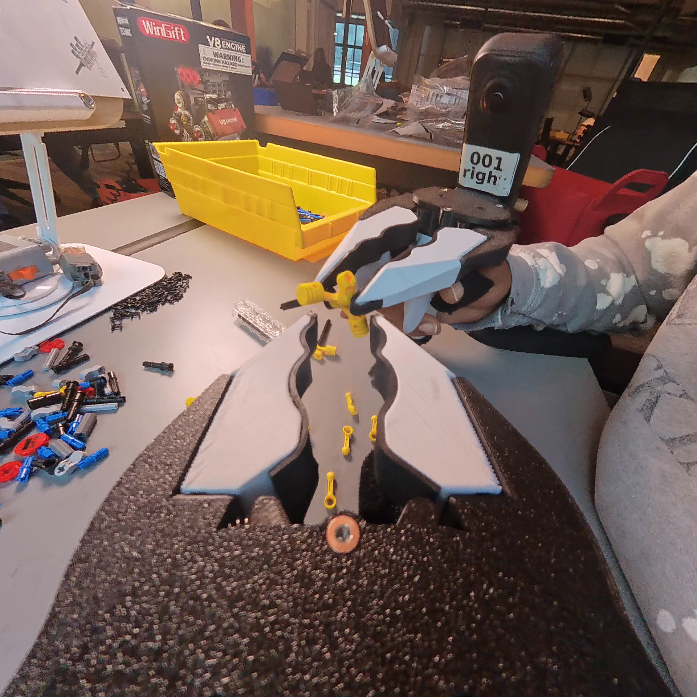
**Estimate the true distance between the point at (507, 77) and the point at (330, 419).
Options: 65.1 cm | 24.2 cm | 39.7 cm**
24.2 cm

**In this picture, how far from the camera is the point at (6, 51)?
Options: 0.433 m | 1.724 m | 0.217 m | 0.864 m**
0.217 m

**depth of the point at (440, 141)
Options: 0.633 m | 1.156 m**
0.633 m

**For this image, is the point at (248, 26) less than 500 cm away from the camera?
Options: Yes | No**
Yes

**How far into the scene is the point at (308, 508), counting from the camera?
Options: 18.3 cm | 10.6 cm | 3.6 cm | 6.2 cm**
18.3 cm

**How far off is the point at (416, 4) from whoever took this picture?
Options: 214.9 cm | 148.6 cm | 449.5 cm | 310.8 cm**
449.5 cm

